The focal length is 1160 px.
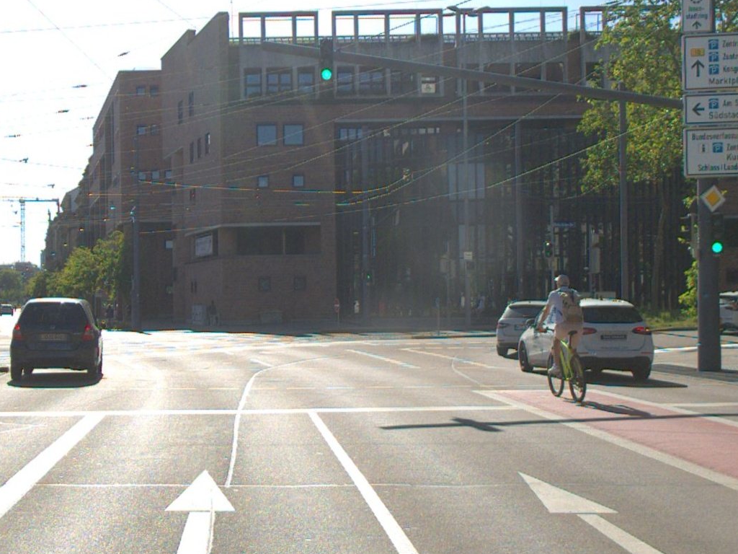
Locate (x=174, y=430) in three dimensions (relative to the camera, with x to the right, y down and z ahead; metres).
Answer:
(-2.25, 1.69, 13.32)

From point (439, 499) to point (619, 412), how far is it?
7327 millimetres

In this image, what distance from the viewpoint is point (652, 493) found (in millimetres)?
9363

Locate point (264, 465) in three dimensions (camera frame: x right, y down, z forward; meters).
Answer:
(-0.98, 1.68, 10.80)

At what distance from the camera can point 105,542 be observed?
720cm

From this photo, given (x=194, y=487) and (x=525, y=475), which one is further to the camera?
(x=525, y=475)

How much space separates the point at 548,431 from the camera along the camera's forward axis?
44.6 feet

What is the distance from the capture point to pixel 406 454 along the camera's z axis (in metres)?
11.5

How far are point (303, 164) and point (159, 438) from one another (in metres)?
66.9

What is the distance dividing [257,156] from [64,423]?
2577 inches

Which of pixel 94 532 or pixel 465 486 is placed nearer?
pixel 94 532

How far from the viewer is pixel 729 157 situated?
83.2ft

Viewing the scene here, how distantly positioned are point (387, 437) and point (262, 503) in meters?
4.31

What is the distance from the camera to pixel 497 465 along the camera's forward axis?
10810mm

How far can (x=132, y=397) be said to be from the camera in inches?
692

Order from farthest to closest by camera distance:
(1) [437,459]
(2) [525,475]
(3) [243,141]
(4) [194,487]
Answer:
(3) [243,141]
(1) [437,459]
(2) [525,475]
(4) [194,487]

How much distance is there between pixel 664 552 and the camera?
23.9ft

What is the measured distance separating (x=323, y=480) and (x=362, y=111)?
231 ft

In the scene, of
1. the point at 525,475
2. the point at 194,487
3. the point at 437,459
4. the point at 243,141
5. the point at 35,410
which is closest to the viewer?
the point at 194,487

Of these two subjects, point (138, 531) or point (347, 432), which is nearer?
point (138, 531)

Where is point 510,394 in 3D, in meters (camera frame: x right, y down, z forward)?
(2.21, 1.76, 18.46)

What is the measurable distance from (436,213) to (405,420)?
207 feet

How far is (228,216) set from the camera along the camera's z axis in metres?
78.4
